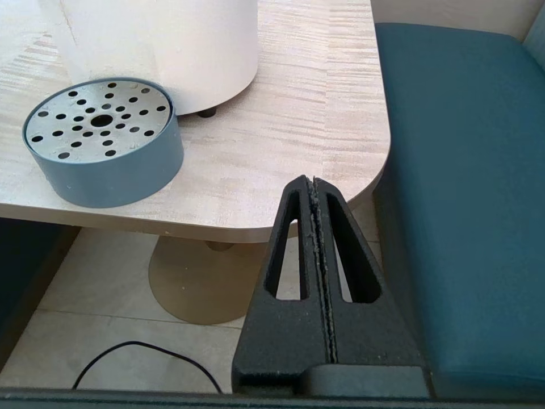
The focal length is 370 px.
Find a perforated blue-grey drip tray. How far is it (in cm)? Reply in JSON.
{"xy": [101, 137], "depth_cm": 29.1}
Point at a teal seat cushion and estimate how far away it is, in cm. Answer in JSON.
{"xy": [508, 192], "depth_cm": 75.3}
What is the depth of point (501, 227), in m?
0.695
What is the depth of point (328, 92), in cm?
42.5
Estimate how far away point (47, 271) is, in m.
1.014
